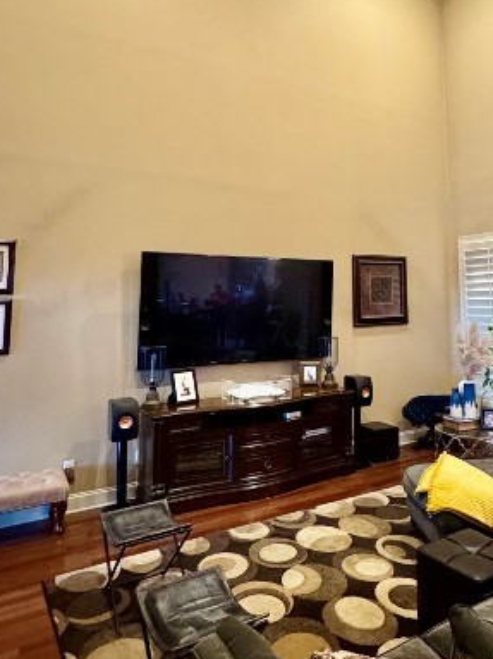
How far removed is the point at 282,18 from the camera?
5.54 m

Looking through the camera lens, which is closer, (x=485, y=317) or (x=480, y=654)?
(x=480, y=654)

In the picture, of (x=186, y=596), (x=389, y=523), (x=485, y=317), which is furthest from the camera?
(x=485, y=317)

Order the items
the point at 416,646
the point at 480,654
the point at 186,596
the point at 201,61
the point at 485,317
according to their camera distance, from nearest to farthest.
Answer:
the point at 480,654, the point at 416,646, the point at 186,596, the point at 201,61, the point at 485,317

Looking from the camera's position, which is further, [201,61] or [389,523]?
[201,61]

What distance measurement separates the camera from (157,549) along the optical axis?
4132 millimetres

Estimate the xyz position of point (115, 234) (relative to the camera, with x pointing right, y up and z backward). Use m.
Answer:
(-1.12, 0.89, -4.98)

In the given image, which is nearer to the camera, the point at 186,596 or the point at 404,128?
the point at 186,596

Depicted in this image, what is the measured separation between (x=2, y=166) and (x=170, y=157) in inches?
54.7

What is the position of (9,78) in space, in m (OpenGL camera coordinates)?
(-1.92, 2.11, -4.55)

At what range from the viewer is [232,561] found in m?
3.82

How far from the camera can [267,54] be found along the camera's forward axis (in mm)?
5471

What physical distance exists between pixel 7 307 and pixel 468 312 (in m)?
4.98

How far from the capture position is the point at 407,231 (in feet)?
20.9

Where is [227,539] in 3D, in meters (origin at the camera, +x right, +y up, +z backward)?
(-0.08, -1.44, -4.17)

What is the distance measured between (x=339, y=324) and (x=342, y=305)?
0.71 feet

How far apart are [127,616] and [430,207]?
211 inches

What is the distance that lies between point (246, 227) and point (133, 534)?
319 centimetres

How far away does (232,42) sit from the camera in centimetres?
530

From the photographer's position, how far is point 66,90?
15.5 feet

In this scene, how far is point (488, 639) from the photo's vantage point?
1.59 meters

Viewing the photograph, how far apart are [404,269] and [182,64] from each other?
3.41 m

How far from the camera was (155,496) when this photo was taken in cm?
477
